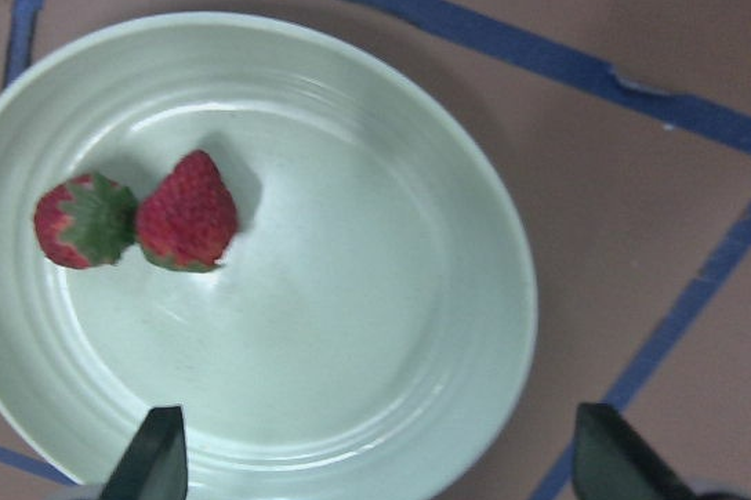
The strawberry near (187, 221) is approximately 3 cm in width.
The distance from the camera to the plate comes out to 24 cm.
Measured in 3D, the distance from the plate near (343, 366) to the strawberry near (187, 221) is 8 cm.
